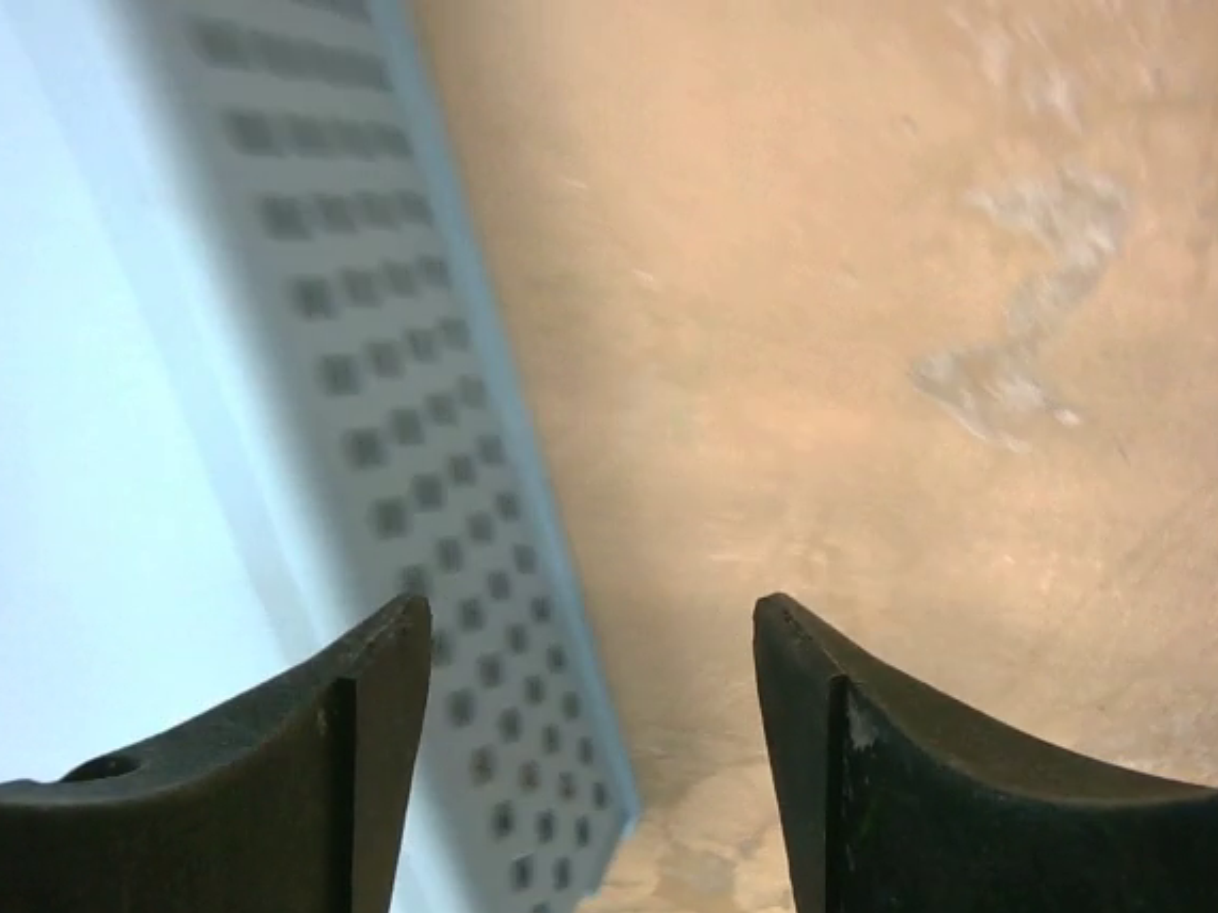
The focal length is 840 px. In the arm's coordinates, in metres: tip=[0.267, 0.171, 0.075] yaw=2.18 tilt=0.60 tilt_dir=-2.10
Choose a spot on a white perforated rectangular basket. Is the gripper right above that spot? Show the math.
White perforated rectangular basket: pixel (227, 182)
Where the gripper would land: (673, 489)
Gap right in the image ≈ -0.060 m
Gap up in the image ≈ 0.073 m
Image right, in the arm's axes = (cos(yaw), sin(yaw)) = (cos(2.18), sin(2.18)) = (-0.572, 0.820)
Image up, in the arm's axes = (-sin(yaw), cos(yaw)) = (-0.820, -0.572)
Move = gap right * image right + gap up * image up = -0.060 * (-0.572, 0.820) + 0.073 * (-0.820, -0.572) = (-0.026, -0.091) m
Goal = tip + move = (0.267, 0.171) + (-0.026, -0.091) = (0.241, 0.080) m
Distance to move = sqrt((-0.026)^2 + (-0.091)^2) = 0.095 m
Lined up (within 0.02 m)? 0.095 >= 0.02, so no
